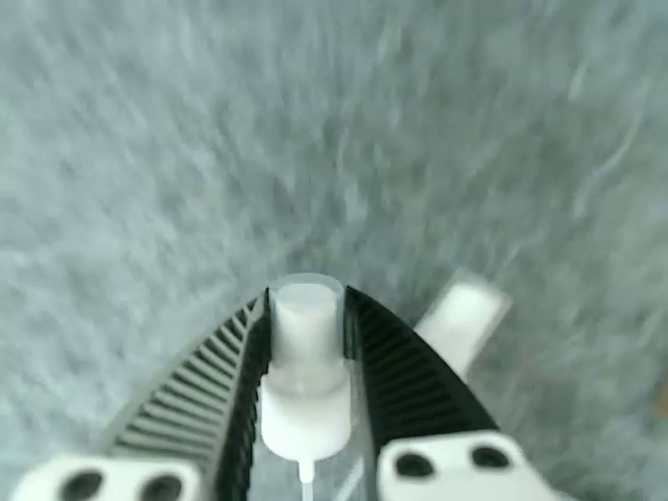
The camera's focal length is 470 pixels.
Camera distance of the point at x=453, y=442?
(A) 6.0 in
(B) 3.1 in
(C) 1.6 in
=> B
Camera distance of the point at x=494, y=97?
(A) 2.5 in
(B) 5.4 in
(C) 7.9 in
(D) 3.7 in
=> B
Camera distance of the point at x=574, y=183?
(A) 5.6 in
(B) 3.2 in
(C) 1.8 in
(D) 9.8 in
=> A
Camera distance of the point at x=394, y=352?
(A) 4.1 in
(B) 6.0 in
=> A
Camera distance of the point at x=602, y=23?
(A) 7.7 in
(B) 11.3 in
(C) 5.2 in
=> C
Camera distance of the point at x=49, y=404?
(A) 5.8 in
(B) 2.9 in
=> A
